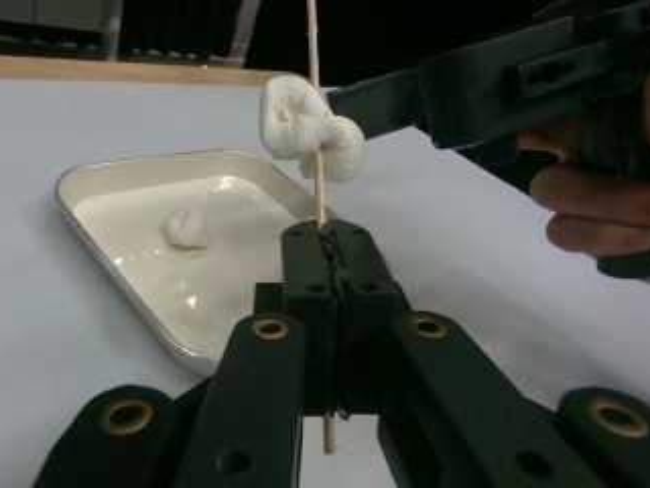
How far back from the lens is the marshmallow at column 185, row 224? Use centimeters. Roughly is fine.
24 cm.
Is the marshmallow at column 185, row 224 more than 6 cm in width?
No.
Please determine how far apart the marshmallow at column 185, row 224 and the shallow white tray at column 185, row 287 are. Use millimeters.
38 mm.
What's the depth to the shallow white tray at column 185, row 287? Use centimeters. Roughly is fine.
22 cm.
